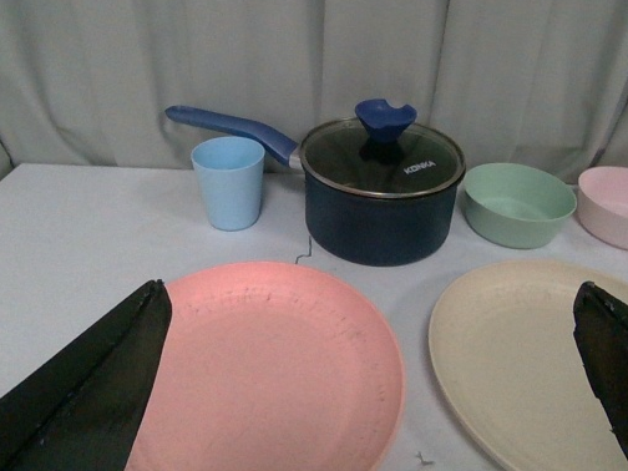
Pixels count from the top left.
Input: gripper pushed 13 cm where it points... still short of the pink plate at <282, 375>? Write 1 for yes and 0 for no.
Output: 1
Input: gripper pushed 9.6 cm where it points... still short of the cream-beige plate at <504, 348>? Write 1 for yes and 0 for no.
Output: 1
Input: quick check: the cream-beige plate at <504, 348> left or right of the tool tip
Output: Right.
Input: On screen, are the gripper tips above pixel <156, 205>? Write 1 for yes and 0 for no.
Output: 0.
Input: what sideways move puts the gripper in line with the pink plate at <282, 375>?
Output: 35 mm to the left.
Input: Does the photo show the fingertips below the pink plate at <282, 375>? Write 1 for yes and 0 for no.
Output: 0.
